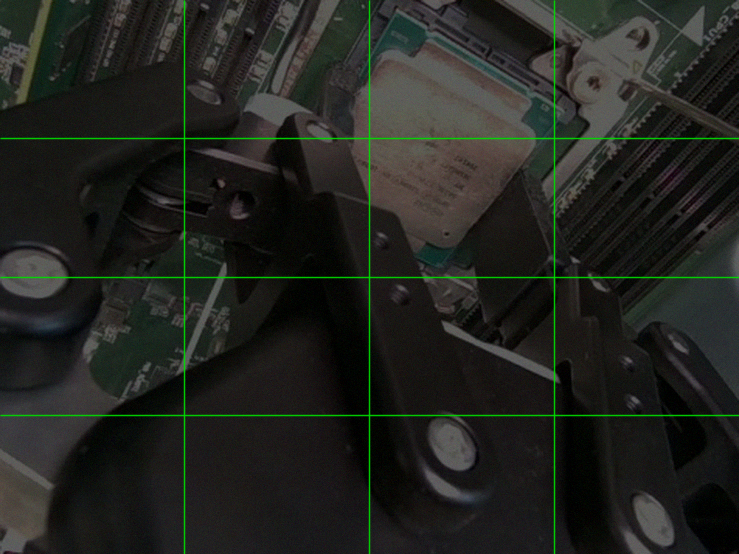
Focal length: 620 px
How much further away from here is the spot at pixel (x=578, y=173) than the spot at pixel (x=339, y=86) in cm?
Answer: 2.4 cm
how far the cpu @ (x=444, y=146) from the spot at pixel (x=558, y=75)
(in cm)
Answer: 3.0 cm
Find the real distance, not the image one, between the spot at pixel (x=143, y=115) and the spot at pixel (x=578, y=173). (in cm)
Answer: 10.9 cm
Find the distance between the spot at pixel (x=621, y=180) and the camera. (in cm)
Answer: 15.6 cm
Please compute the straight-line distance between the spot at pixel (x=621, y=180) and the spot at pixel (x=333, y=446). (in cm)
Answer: 12.0 cm
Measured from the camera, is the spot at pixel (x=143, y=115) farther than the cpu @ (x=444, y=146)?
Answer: no
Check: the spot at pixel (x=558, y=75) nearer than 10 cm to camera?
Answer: no
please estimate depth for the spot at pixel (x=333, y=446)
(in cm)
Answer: 6.8 cm
